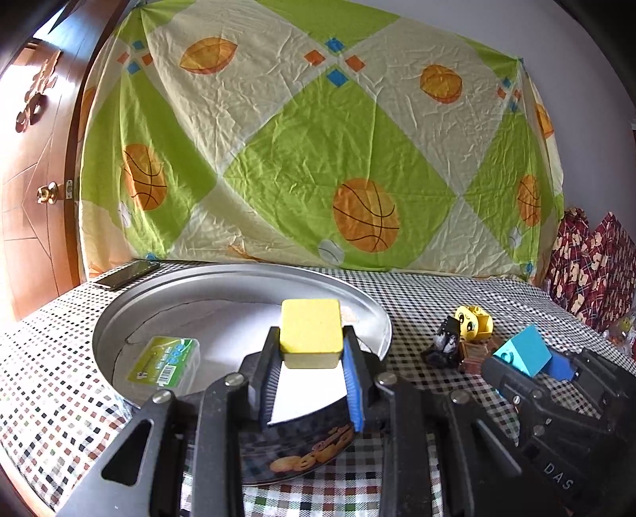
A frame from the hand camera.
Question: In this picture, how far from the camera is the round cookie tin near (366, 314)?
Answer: approx. 24.9 centimeters

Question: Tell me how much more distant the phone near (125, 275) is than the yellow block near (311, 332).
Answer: approx. 28.9 centimeters

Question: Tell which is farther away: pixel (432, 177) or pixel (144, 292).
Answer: pixel (432, 177)

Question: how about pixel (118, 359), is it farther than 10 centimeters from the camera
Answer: yes

